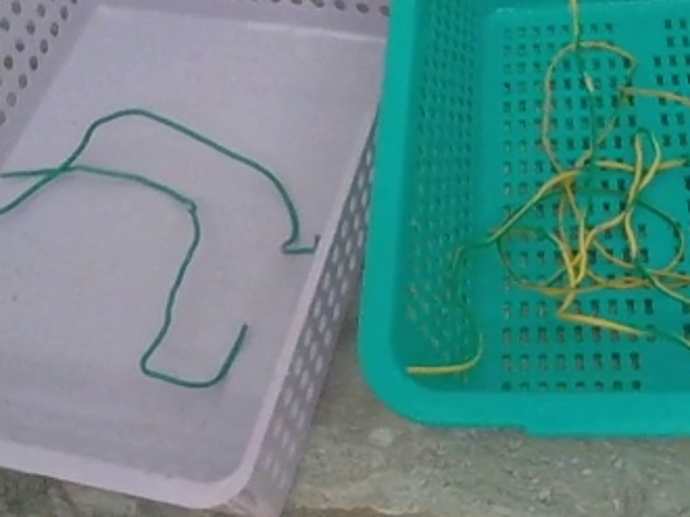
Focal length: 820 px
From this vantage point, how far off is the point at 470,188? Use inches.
17.3 in

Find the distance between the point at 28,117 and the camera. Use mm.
542 mm

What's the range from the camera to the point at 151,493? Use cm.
31.4 cm

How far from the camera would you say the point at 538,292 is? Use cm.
41.2 cm

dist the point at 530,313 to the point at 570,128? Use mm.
127 mm

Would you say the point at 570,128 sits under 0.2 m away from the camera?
no

